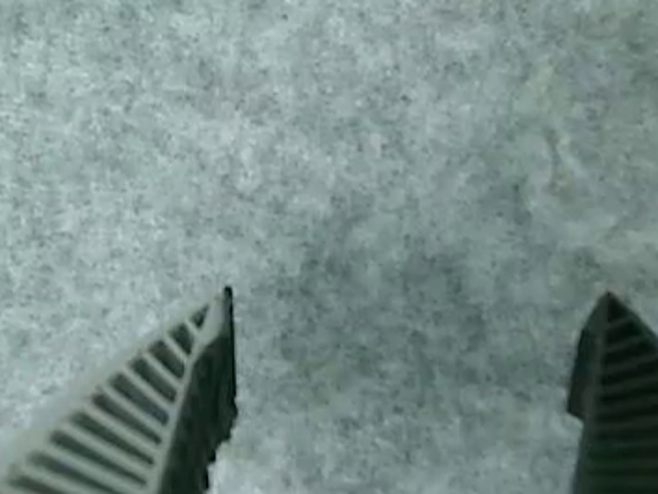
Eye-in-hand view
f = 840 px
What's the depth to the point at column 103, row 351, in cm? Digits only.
15
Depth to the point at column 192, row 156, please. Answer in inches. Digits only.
6
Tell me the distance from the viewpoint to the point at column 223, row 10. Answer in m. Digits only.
0.15
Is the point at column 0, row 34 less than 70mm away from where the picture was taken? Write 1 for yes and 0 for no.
0
